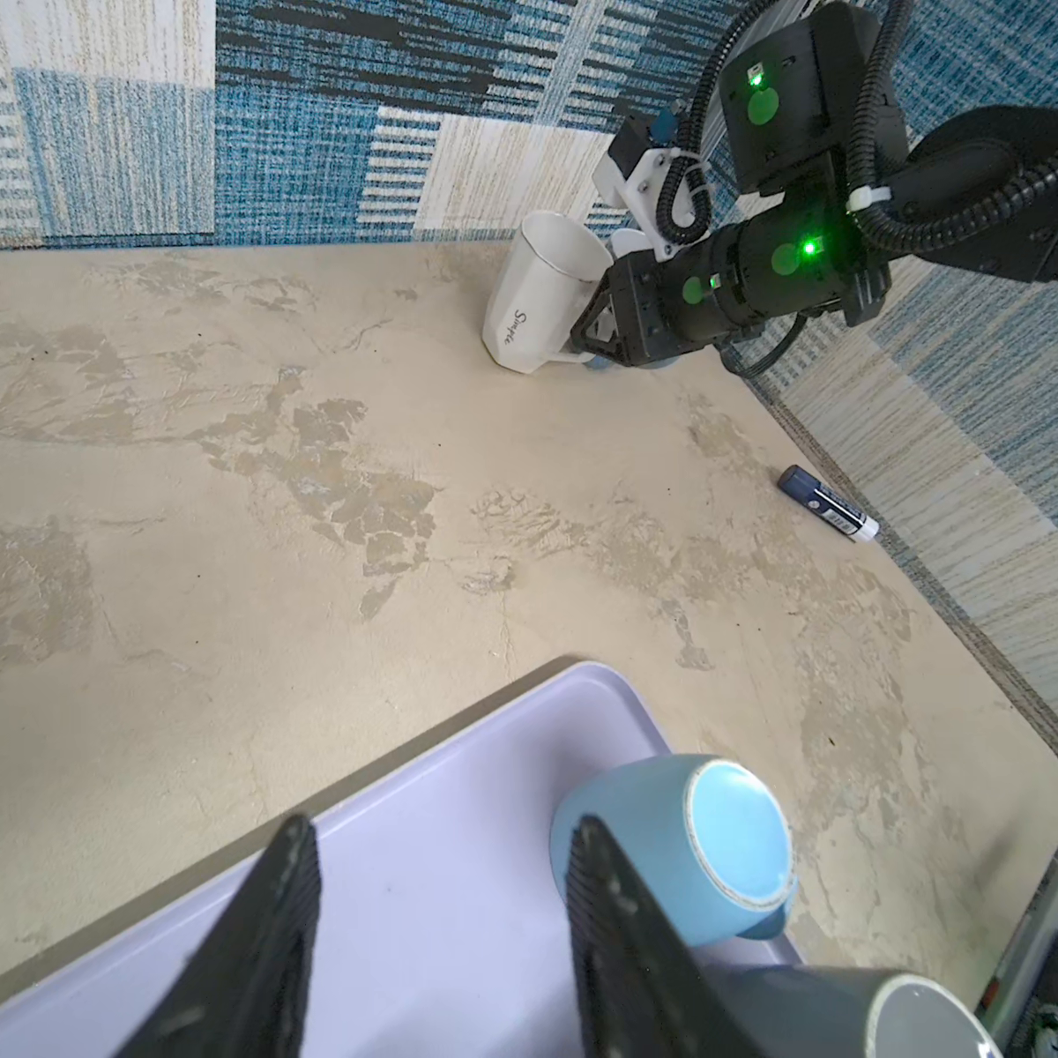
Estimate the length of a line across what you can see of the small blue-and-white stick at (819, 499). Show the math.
Actual size ≈ 10.4 cm
Opposite edges: (783, 473), (874, 538)
Size in the image = √((874 − 783)² + (538 − 473)²) = 112 px
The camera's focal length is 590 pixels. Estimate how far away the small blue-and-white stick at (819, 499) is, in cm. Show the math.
Depth = focal length × actual size / size in the image = 590 × 10.4 / 112 = 54.8 cm
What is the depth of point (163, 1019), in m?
0.065
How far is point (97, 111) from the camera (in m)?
0.423
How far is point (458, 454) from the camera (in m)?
0.474
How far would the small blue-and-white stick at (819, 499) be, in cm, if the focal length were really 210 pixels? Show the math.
Depth = focal length × actual size / size in the image = 210 × 10.4 / 112 = 19.5 cm
